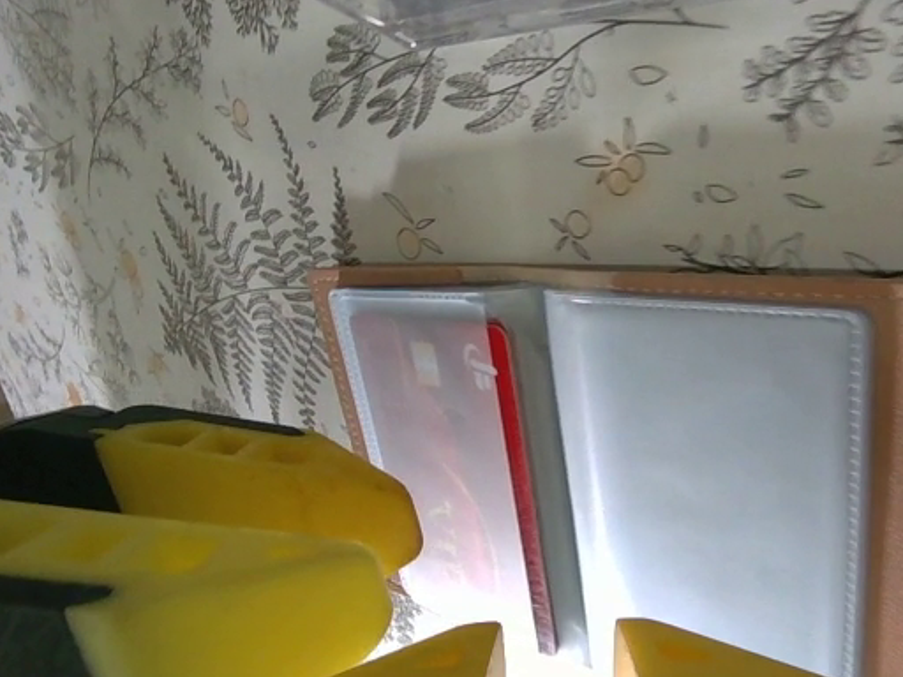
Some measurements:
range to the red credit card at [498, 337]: 14.3 centimetres
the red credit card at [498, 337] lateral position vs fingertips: left 1.2 centimetres
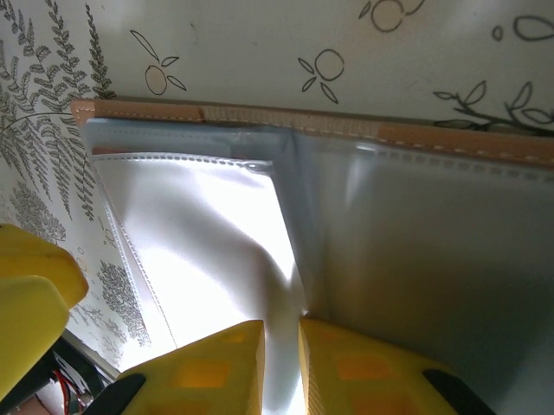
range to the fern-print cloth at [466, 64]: 5.1 centimetres
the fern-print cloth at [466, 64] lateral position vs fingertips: right 2.7 centimetres
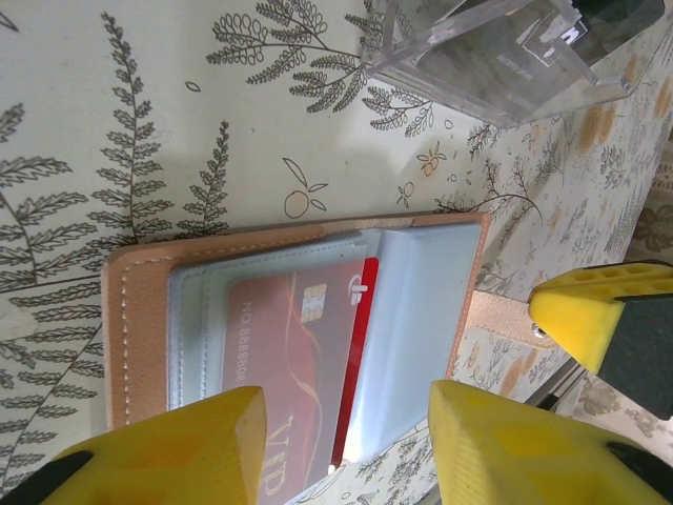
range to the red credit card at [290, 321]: 11.2 centimetres
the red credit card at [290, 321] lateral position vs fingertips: left 1.5 centimetres
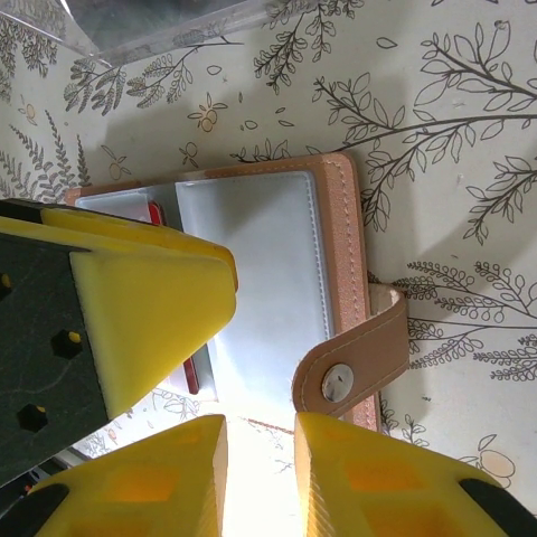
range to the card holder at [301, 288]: 14.3 centimetres
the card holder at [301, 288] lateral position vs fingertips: right 1.4 centimetres
